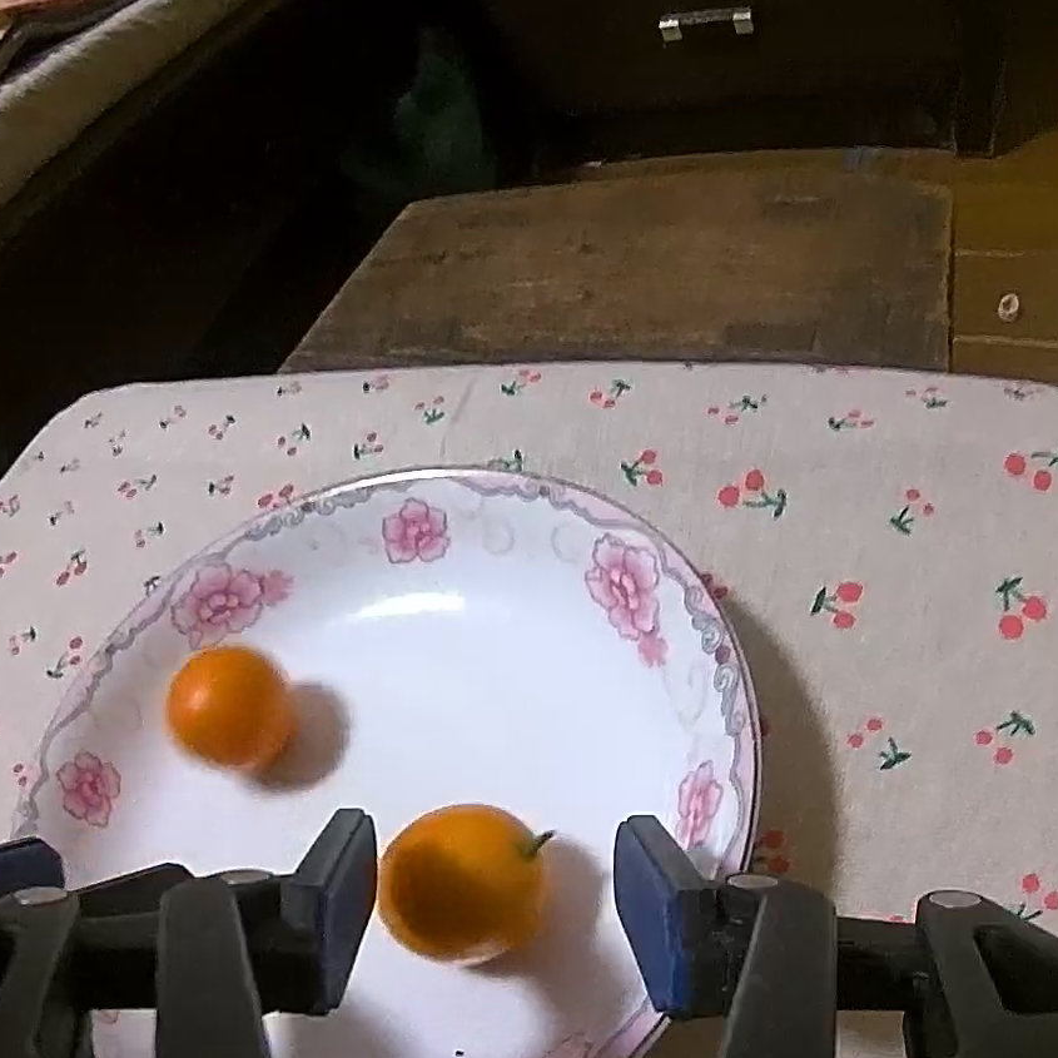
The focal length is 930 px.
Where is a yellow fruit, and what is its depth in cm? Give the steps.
Position in the image: (465, 875)
Opposite edges: (454, 962), (469, 805)
Span in pixels = √((469 - 454)² + (962 - 805)²) = 158 px
True span ≈ 2.5 cm
Depth = focal length × true span / span in pixels = 930 × 2.5 / 158 = 14.7 cm
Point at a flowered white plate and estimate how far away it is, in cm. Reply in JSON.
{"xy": [498, 637], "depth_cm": 24.3}
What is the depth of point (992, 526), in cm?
21.7
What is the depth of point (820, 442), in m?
0.247
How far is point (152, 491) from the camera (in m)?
0.353
